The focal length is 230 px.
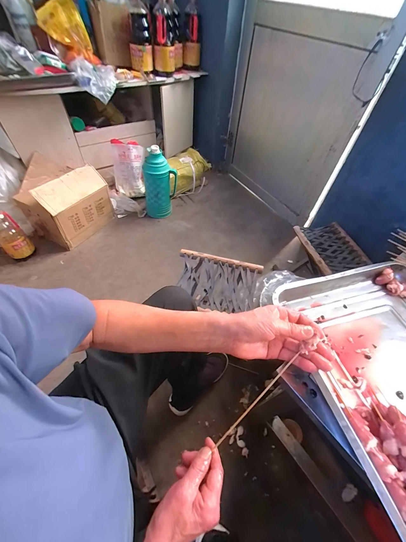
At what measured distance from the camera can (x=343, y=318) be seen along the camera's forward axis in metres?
0.441

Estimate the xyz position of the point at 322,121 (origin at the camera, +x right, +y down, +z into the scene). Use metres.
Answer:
(0.547, -0.684, 1.032)

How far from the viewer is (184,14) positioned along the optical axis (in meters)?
1.129

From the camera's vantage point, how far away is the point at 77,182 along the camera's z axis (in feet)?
3.566

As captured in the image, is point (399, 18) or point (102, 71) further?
point (102, 71)

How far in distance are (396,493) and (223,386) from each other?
602 millimetres

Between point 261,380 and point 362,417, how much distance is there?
0.533m

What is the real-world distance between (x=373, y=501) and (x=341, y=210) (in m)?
1.041

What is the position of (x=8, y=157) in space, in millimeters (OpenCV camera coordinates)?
(-920, -536, 1067)

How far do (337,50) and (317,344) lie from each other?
1140 millimetres

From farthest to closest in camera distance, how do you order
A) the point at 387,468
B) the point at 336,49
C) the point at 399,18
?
1. the point at 336,49
2. the point at 399,18
3. the point at 387,468

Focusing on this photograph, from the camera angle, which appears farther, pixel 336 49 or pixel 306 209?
pixel 306 209

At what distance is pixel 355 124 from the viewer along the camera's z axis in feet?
3.012

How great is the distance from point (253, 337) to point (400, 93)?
0.989 meters

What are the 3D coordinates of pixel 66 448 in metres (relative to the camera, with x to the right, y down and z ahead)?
(-0.142, 0.184, 0.235)

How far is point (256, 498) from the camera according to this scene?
0.638m

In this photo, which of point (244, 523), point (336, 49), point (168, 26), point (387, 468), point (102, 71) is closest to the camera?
point (387, 468)

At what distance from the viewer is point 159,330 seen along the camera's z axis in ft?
1.116

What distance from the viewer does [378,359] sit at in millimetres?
394

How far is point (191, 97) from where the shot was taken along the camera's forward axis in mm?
1489

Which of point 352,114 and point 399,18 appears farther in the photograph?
point 352,114

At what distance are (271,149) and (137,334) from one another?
1.337 m

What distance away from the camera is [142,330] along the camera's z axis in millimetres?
343
